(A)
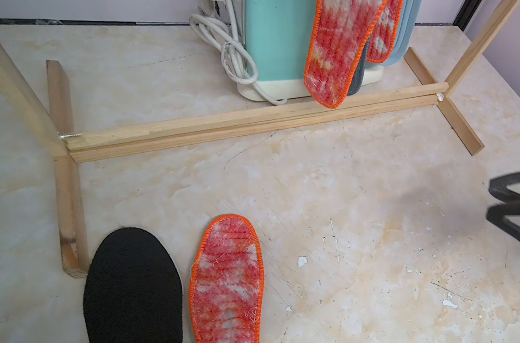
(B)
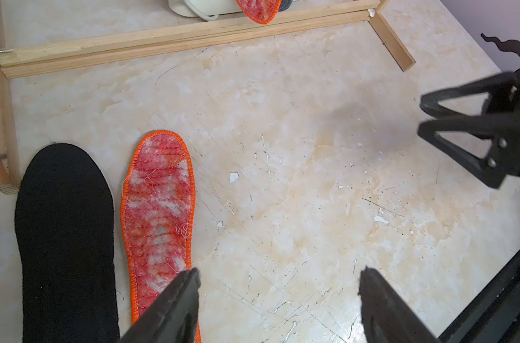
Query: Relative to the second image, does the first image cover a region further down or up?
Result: up
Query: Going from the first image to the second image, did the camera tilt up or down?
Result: down
